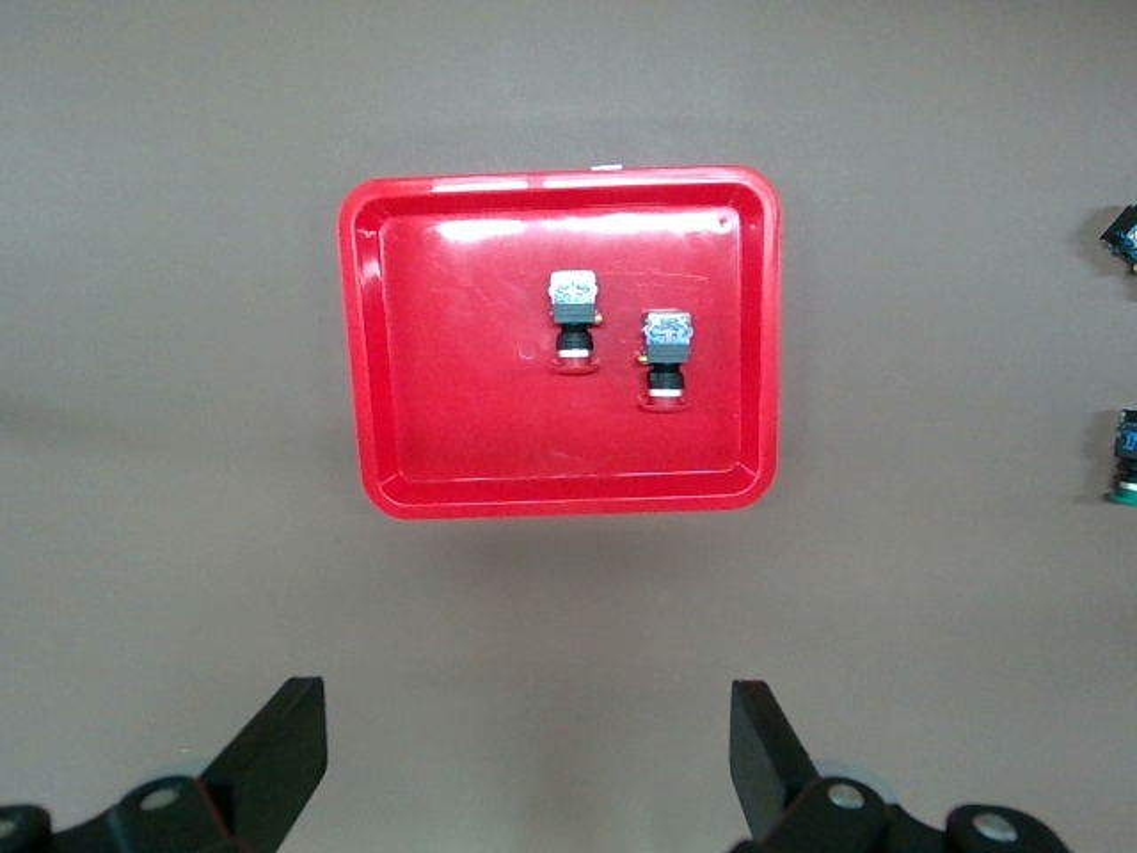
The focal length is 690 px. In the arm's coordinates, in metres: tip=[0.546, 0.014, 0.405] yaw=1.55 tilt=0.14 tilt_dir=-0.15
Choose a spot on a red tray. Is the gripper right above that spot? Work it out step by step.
Red tray: at (382, 356)
Where the gripper would land: (569, 398)
Error right in the picture ≈ -0.149 m
Error up in the picture ≈ 0.039 m
Picture right, in the arm's axes = (cos(yaw), sin(yaw)) = (cos(1.55), sin(1.55)) = (0.021, 1.000)
Picture up, in the arm's axes = (-sin(yaw), cos(yaw)) = (-1.000, 0.021)
Move = error right * picture right + error up * picture up = -0.149 * (0.021, 1.000) + 0.039 * (-1.000, 0.021) = (-0.042, -0.148) m
New position = tip + move = (0.546, 0.014) + (-0.042, -0.148) = (0.504, -0.134) m
Distance to move = sqrt((-0.042)^2 + (-0.148)^2) = 0.154 m
Lined up (within 0.02 m)? 0.154 >= 0.02, so no
